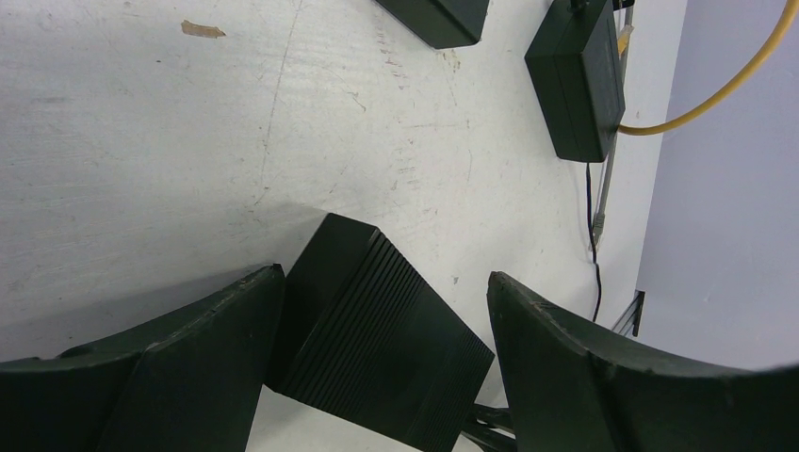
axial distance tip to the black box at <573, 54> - 15.4 cm
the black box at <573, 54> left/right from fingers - right by 10.8 cm
